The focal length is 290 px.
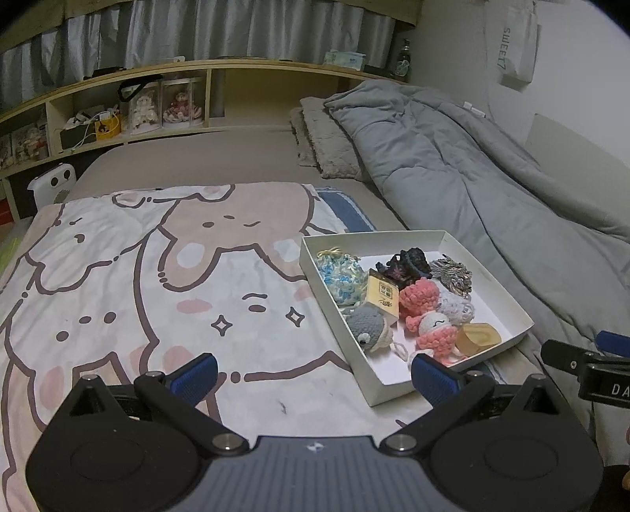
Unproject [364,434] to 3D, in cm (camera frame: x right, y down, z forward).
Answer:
(5.1, 15.2, 27.8)

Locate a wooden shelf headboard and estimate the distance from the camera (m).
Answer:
[158,102], 0.897 m

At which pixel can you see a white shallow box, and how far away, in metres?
(315,272), 0.401 metres

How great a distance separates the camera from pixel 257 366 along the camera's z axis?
0.332 meters

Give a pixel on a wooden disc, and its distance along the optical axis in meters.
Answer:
[478,337], 0.358 meters

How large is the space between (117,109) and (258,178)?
32.09 inches

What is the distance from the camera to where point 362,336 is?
33.2 cm

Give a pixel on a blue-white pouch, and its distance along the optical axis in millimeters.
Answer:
(341, 276), 416 millimeters

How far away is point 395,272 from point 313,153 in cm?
62.2

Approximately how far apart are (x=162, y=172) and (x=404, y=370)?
0.771 meters

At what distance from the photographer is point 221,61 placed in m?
0.798

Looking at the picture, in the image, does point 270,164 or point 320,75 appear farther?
point 320,75

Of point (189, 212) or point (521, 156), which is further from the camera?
point (521, 156)

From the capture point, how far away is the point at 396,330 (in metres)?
0.395

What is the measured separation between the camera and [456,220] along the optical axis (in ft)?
1.826

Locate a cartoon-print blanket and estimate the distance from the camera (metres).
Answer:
(138,284), 0.387 metres

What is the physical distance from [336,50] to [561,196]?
1.206 meters

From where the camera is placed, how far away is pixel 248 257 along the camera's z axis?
47.2 centimetres

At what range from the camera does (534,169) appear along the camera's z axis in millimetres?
605

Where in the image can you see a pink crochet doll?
(431, 327)

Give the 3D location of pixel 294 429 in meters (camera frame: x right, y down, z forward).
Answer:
(-0.021, 0.143, 0.275)

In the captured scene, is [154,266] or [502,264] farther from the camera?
[502,264]

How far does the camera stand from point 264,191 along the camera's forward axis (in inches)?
24.97
